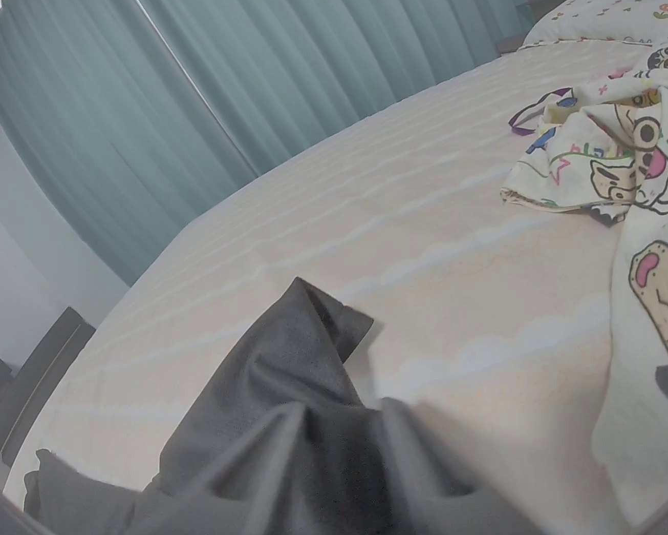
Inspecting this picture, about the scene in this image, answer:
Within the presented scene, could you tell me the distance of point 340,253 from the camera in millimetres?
220

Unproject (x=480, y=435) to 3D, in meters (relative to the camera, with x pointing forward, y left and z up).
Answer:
(0.080, -0.054, -0.062)

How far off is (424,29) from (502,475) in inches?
56.07

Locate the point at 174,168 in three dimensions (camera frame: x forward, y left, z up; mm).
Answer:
(1378, 953, 585)

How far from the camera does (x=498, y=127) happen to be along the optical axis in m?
0.25

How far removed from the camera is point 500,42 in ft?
2.82

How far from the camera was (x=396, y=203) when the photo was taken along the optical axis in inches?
9.34

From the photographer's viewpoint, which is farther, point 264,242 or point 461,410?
point 264,242

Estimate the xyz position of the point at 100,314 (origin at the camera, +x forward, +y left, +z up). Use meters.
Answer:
(1.713, 1.908, -0.390)

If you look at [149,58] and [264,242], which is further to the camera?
[149,58]

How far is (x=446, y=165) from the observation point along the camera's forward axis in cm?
24.4

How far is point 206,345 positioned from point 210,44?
55.55 inches

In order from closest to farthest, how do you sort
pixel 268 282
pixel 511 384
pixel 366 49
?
1. pixel 511 384
2. pixel 268 282
3. pixel 366 49

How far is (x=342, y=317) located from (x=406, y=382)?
4.5 cm

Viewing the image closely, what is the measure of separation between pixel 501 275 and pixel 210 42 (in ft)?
4.91

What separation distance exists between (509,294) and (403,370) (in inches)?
2.51

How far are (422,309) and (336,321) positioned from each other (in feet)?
0.15

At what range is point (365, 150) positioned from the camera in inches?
17.76

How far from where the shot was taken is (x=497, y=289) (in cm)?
12.1

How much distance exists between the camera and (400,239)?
7.65 inches

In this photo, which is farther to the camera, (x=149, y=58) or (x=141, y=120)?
(x=141, y=120)

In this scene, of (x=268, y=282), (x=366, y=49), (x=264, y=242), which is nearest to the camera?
(x=268, y=282)

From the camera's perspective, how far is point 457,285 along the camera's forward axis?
13.7 cm
